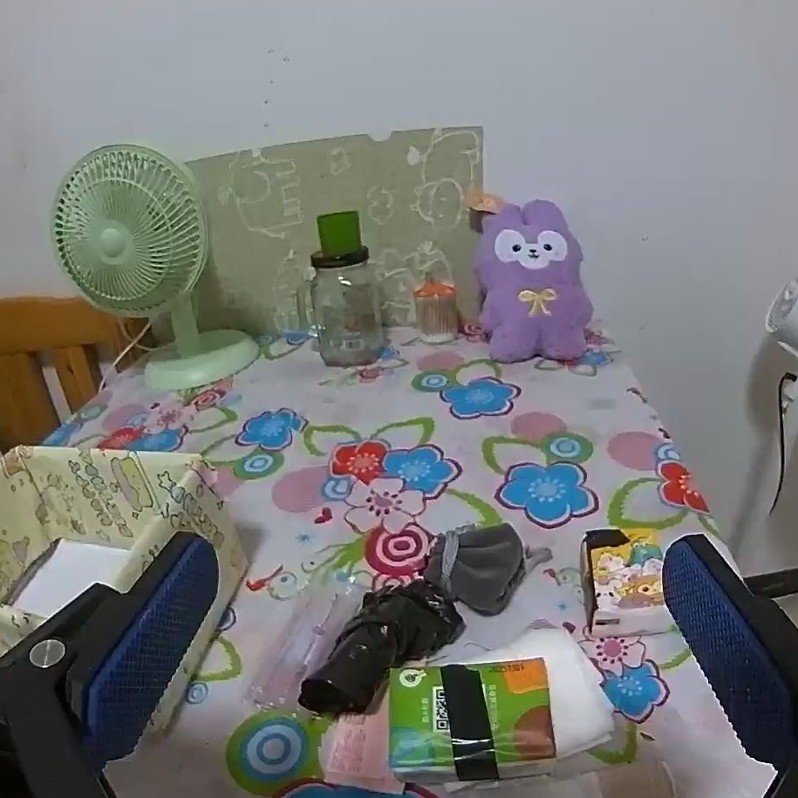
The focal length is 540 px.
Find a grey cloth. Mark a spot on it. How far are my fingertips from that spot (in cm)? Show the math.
Where the fingertips would meet: at (442, 532), depth ≈ 12.9 cm
Grey cloth: at (479, 564), depth ≈ 30.6 cm
Forward = object depth - fingertip depth = 30.6 - 12.9 = 17.7 cm
Right of the fingertips ≈ 2.3 cm
Down from the fingertips ≈ 7.0 cm
Distance = √(forward² + right² + down²) = √(17.7² + 2.3² + 7.0²) = 19.2 cm
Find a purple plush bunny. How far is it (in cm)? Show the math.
Pixel: (537, 309)
Opposite edges: (481, 288), (578, 277)
Apparent size = √((578 - 481)² + (288 - 277)²) = 98 px
True size ≈ 12.2 cm
Depth = focal length · true size / apparent size = 540 · 12.2 / 98 = 67.2 cm
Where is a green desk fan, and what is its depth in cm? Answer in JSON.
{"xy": [130, 229], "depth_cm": 51.3}
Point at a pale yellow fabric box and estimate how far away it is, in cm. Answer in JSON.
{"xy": [130, 501], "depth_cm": 32.8}
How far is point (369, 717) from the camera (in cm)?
23.7
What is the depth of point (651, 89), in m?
0.62
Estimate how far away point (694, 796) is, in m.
0.18
